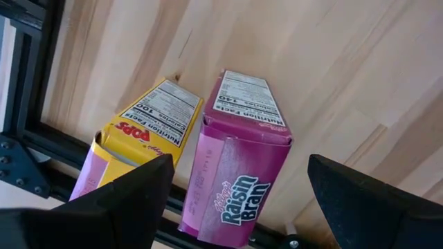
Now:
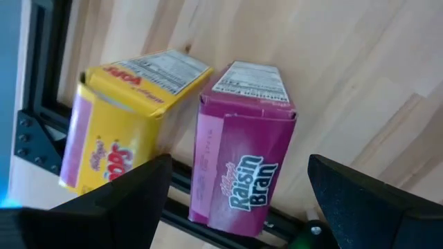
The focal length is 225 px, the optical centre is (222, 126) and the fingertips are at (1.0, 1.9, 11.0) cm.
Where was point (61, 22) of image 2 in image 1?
[48, 47]
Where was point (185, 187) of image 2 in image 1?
[177, 209]
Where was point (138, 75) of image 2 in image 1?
[145, 129]
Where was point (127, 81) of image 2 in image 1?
[138, 138]
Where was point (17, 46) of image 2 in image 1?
out of view
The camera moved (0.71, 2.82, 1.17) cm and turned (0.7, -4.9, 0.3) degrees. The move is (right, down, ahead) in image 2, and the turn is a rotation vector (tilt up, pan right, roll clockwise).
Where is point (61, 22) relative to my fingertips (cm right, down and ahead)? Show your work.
Same point in image 1: (48, 47)
Lens distortion: small
With the camera's turn undone = (48, 47) rotated by (-0.7, 4.9, -0.3) degrees = (77, 55)
Disparity in y = 55 − 22 = 33 px
Pixels from centre = 55 − 126 = -71 px
Depth = (focal length × move down − pixels from centre × move ahead) / disparity = (225 × 2.82 − (-71) × 1.17) / 33 = (634.5 − (-83.07)) / 33 = 717.57 / 33 = 21.7 cm
Right of the camera ≈ -15.8 cm
Down from the camera ≈ -10.2 cm
From the fingertips = (right, down, depth) − fingertips = (-15.8, -10.2, 21.7) − (1.0, 1.9, 11.0) = (-16.8, -12.1, 10.7) cm
If I closed now, would that point be between the fingertips? no
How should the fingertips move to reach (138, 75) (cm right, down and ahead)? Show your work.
Same point in image 1: (145, 129)
Lens distortion: small
With the camera's turn undone = (145, 129) rotated by (-0.7, 4.9, -0.3) degrees = (166, 132)
Disparity in y = 132 − 75 = 57 px
Pixels from centre = 132 − 126 = 6 px
Depth = (focal length × move down − pixels from centre × move ahead) / disparity = (225 × 2.82 − 6 × 1.17) / 57 = (634.5 − 7.02) / 57 = 627.48 / 57 = 11.0 cm
Right of the camera = (x − centre x) × depth / focal length = (138 − 222) × 11.0 / 225 = -4.1 cm
Down from the camera = (y − centre y) × depth / focal length = (75 − 126) × 11.0 / 225 = -2.5 cm
From the fingertips = (right, down, depth) − fingertips = (-4.1, -2.5, 11.0) − (1.0, 1.9, 11.0) = (-5.1, -4.4, 0.0) cm
If I closed now, would that point be between the fingertips? no
